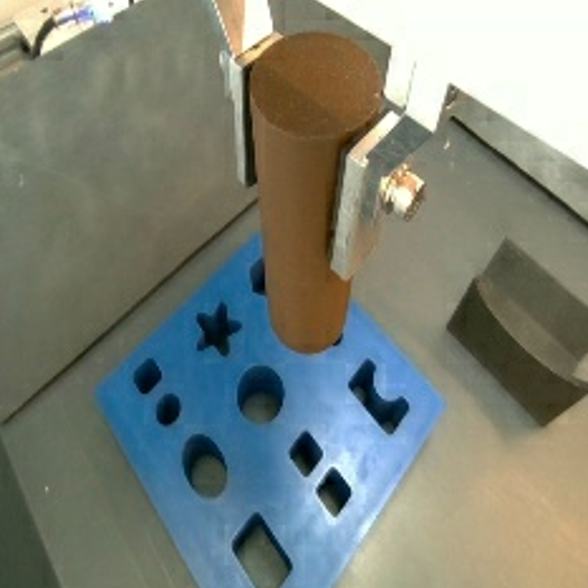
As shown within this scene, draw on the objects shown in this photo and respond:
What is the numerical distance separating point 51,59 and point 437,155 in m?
0.492

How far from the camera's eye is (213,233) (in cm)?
49.9

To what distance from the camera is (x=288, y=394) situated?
361 millimetres

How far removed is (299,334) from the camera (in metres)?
0.176

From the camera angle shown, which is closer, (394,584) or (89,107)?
(394,584)

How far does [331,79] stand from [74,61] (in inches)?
14.17

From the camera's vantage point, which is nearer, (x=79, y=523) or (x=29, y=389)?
(x=79, y=523)

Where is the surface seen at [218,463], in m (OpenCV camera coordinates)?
(-0.073, 0.123, 0.381)

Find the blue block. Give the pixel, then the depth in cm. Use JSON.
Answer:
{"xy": [344, 455], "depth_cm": 34.1}

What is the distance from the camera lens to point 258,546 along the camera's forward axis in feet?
1.157

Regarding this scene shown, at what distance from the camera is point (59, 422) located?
39.0 cm

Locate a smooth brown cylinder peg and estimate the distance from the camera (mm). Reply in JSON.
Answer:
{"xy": [314, 200], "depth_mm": 125}

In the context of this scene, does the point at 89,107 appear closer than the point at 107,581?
No

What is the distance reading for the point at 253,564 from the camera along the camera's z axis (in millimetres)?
346

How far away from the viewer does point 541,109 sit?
0.542 metres

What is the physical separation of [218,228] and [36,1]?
24.06 inches

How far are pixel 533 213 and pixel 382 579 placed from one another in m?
0.411

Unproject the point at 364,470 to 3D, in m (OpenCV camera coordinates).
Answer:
(0.059, 0.112, 0.337)

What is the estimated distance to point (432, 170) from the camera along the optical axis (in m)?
0.570
